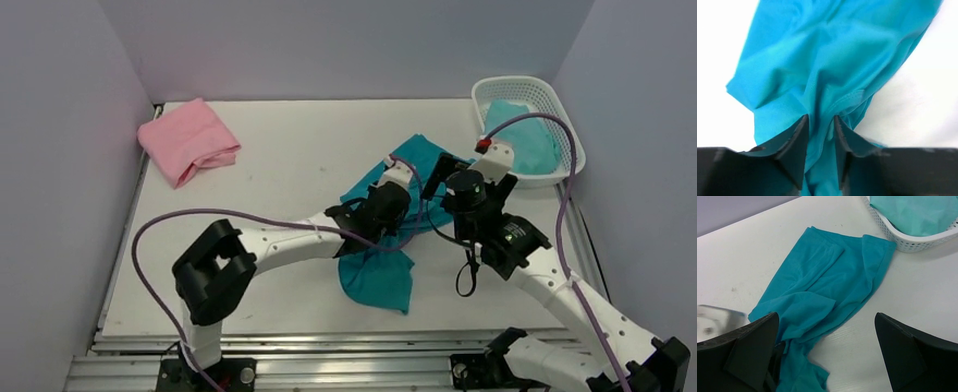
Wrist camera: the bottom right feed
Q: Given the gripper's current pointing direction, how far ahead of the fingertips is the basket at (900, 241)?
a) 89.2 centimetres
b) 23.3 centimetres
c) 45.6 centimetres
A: b
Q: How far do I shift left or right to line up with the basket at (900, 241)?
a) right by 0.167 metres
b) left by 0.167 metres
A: a
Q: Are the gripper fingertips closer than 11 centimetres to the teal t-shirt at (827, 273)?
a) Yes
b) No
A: b
